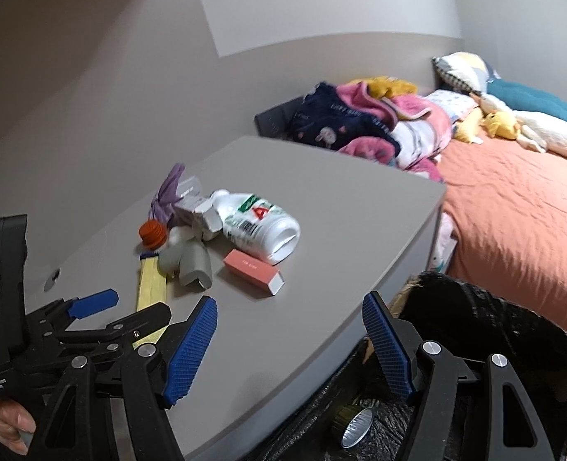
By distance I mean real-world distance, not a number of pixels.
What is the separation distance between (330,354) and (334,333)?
3.6 centimetres

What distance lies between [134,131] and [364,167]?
454 millimetres

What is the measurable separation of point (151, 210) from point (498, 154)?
1.228 m

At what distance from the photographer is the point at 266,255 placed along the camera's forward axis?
24.8 centimetres

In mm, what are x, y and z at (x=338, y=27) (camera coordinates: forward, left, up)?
(634, -177, 681)

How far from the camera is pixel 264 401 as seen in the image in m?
0.167

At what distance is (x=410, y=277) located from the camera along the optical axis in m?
0.311

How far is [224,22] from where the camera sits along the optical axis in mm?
437

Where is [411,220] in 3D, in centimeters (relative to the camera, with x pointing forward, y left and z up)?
(26.0, -14.3, 1.1)

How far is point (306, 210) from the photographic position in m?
0.320

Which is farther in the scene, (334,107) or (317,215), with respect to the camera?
(334,107)

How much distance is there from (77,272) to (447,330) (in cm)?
64.8

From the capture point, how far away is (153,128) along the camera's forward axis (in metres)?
0.461

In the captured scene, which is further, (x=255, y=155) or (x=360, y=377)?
(x=255, y=155)

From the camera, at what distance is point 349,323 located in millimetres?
210

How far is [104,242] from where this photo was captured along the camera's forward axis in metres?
0.411

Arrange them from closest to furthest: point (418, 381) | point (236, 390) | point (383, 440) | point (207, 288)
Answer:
point (418, 381)
point (236, 390)
point (207, 288)
point (383, 440)

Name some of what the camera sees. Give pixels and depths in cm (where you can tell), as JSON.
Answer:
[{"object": "pink box", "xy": [253, 272], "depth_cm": 23.9}, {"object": "shiny cup", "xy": [353, 425], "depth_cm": 29.0}, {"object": "yellow wrapper", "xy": [151, 282], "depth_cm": 25.7}, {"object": "black bin bag", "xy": [475, 328], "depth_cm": 25.7}, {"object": "white bottle", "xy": [258, 226], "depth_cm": 25.3}, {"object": "bed", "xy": [529, 228]}]
